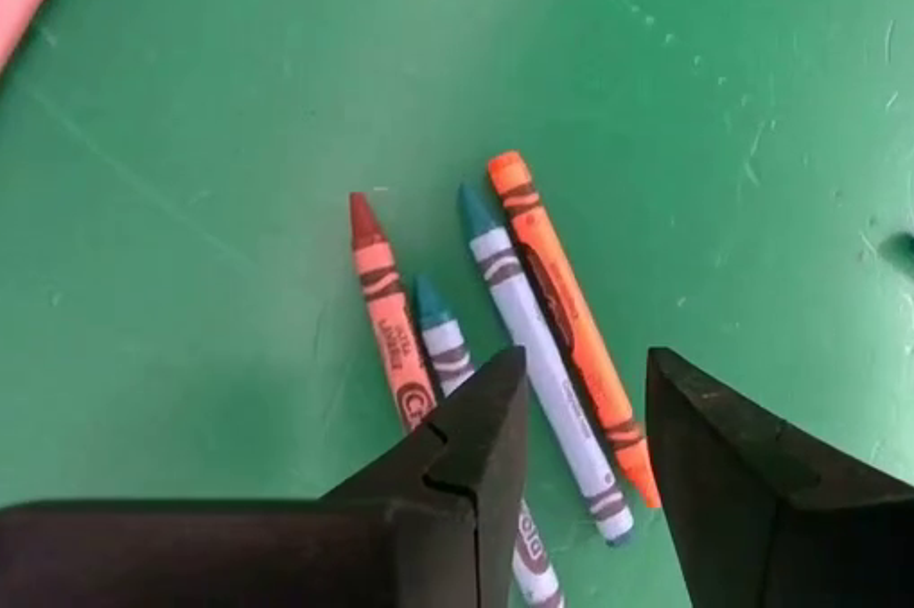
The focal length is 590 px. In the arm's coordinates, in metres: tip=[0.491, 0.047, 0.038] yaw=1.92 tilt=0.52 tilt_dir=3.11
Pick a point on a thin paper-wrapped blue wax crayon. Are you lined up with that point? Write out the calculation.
Thin paper-wrapped blue wax crayon: pixel (543, 379)
Spot straight below the gripper: (562, 374)
Offset right in the picture ≈ -0.005 m
Offset up in the picture ≈ -0.001 m
Picture right, in the arm's axes = (cos(yaw), sin(yaw)) = (cos(1.92), sin(1.92)) = (-0.342, 0.940)
Picture up, in the arm's axes = (-sin(yaw), cos(yaw)) = (-0.940, -0.342)
Move = offset right * picture right + offset up * picture up = -0.005 * (-0.342, 0.940) + (-0.001) * (-0.940, -0.342) = (0.003, -0.004) m
Goal = tip + move = (0.491, 0.047) + (0.003, -0.004) = (0.494, 0.043) m
Distance to move = sqrt(0.003^2 + (-0.004)^2) = 0.005 m
Lined up (within 0.02 m)? 0.005 < 0.02, so yes
